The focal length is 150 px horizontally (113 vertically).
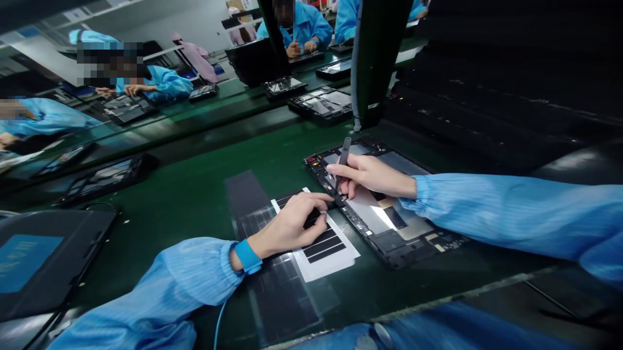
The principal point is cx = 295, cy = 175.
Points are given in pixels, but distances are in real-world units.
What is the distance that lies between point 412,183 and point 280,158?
26.4 centimetres

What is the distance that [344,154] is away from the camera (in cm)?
22.2

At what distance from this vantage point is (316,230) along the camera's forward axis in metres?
0.196

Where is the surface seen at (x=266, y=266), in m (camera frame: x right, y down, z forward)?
(-0.041, 0.171, 0.214)

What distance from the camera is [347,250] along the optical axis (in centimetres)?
19.7

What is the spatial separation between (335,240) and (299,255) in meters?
0.055

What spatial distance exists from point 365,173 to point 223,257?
0.225m

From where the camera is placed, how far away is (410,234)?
0.586 feet

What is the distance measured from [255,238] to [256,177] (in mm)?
169

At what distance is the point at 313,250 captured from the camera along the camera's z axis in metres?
0.206

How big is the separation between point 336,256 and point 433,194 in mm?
148

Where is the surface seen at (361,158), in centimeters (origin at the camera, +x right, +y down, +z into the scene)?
(8.9, -3.2, 20.5)

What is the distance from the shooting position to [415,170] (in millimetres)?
230

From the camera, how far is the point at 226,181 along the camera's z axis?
1.117 ft

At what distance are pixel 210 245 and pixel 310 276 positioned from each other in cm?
14.3

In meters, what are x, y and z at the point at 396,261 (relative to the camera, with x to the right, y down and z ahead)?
(0.110, 0.124, 0.164)

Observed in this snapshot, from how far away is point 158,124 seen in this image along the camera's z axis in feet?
2.869

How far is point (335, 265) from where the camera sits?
0.190 metres
